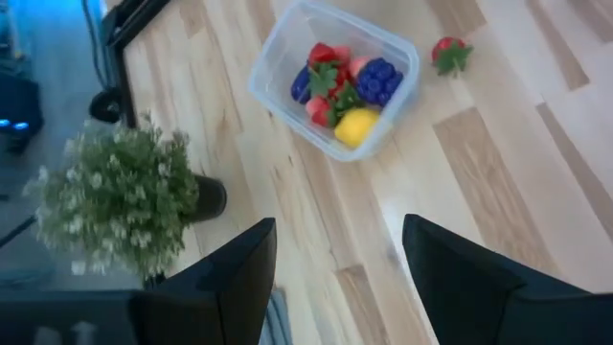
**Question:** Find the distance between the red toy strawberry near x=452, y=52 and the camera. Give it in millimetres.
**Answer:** About 304 millimetres from the camera.

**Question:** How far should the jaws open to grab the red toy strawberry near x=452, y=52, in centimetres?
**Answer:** I'd put it at 3.6 centimetres.

